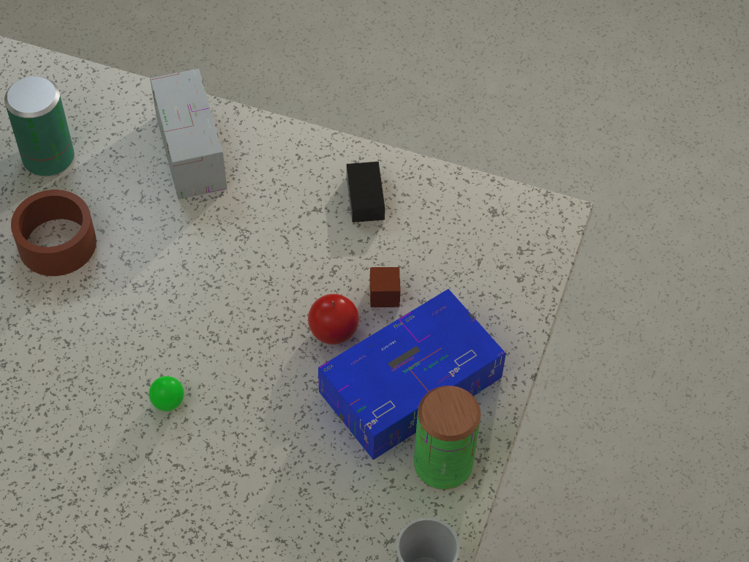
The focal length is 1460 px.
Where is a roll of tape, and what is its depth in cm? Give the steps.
Pixel: (47, 211)
Opposite edges: (40, 191), (68, 273)
Size in pixels = √((68 - 40)² + (273 - 191)²) = 87 px
Actual size ≈ 10.6 cm
Depth = focal length · actual size / size in pixels = 1460 · 10.6 / 87 = 177.9 cm
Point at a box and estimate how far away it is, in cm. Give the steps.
Pixel: (189, 134)
Opposite edges: (173, 73), (204, 193)
Size in pixels = √((204 - 173)² + (193 - 73)²) = 124 px
Actual size ≈ 15.8 cm
Depth = focal length · actual size / size in pixels = 1460 · 15.8 / 124 = 186.0 cm
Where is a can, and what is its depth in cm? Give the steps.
Pixel: (446, 437)
Opposite edges: (416, 434), (476, 440)
Size in pixels = √((476 - 416)² + (440 - 434)²) = 60 px
Actual size ≈ 6.4 cm
Depth = focal length · actual size / size in pixels = 1460 · 6.4 / 60 = 155.7 cm
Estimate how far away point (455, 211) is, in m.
1.82
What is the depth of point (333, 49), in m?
2.98
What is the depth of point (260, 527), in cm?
157.9
